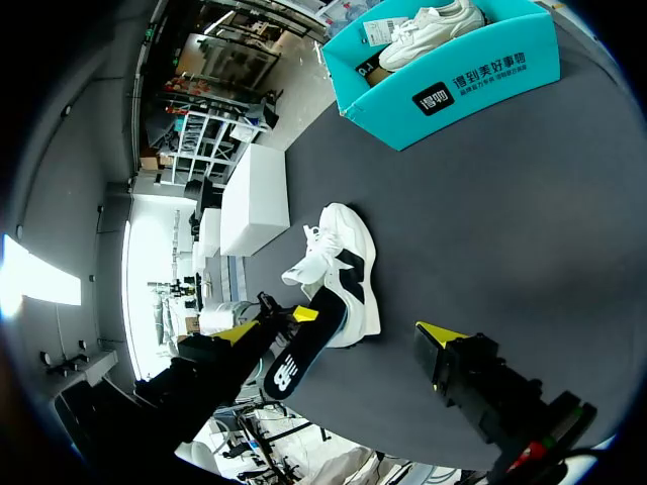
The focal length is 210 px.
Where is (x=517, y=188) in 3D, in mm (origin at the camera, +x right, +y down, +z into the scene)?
(260, -88, 219)

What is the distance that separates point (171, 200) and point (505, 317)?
17.680ft

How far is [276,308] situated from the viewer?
0.389 m

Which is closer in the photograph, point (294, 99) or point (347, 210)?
point (347, 210)

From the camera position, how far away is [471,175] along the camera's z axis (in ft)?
0.897

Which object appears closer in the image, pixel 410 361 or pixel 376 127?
pixel 376 127

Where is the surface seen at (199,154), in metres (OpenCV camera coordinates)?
(-2.803, -1.909, 3.293)

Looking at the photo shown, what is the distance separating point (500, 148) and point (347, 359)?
0.526m

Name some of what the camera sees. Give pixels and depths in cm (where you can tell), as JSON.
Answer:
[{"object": "shoe", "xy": [348, 267], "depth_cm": 38.6}, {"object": "white box", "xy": [253, 197], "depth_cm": 57.6}, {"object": "teal shoebox", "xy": [476, 85]}]

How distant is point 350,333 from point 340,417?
34.2 cm

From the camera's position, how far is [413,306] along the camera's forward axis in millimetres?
344

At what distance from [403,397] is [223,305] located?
0.462 meters

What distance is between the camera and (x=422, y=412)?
0.298 meters

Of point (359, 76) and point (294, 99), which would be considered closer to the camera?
point (359, 76)

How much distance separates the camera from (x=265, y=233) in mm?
662

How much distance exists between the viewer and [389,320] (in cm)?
37.9

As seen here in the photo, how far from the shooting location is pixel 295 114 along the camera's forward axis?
2.333m

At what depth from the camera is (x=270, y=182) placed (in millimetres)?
636
